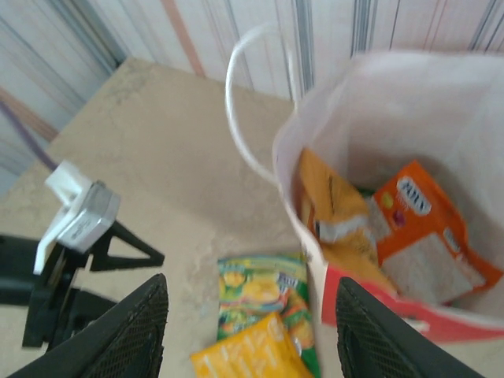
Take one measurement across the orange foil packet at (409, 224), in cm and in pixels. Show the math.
Physical size ≈ 12.6 cm
Opposite edges: (382, 187), (460, 295)
Apparent size = √((460 − 382)² + (295 − 187)²) = 133 px
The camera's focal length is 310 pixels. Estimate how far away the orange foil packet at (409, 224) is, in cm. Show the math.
Depth = focal length × physical size / apparent size = 310 × 12.6 / 133 = 29.4 cm
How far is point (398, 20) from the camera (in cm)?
36.4
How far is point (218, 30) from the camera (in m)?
0.541
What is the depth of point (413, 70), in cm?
25.7
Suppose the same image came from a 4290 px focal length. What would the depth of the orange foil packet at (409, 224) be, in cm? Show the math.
Depth = focal length × physical size / apparent size = 4290 × 12.6 / 133 = 406.4 cm
